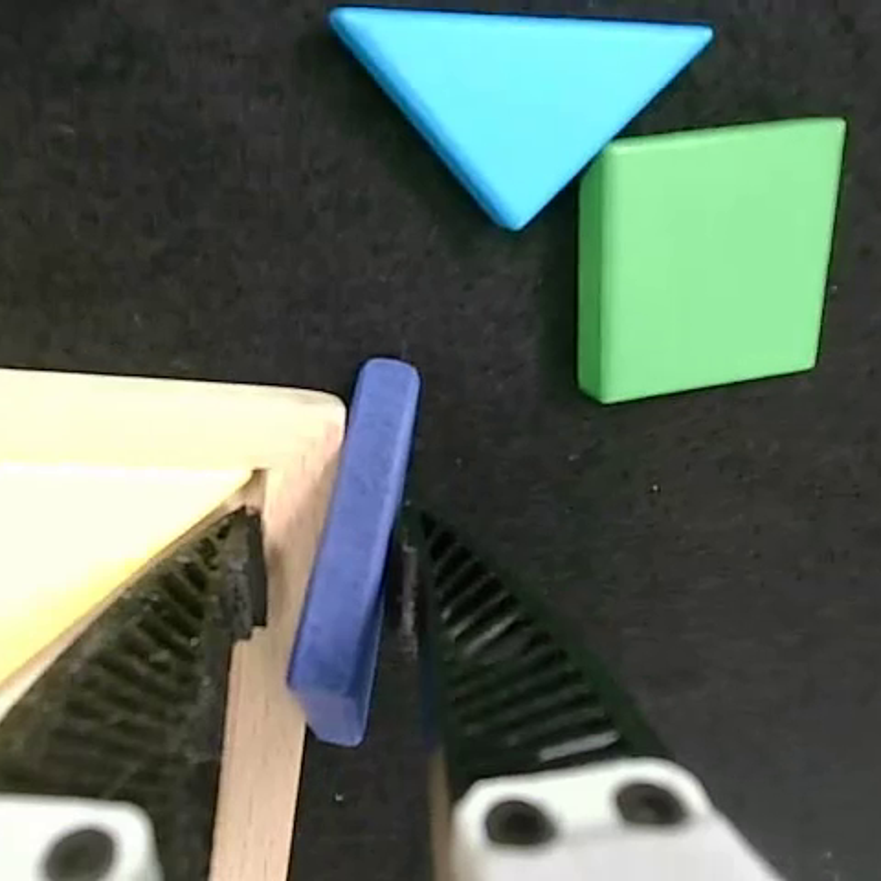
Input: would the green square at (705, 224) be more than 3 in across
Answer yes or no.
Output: No
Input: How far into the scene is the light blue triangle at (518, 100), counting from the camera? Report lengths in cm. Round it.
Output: 11 cm
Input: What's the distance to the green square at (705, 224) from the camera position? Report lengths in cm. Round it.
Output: 12 cm
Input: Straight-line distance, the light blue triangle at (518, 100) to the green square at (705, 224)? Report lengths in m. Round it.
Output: 0.03 m
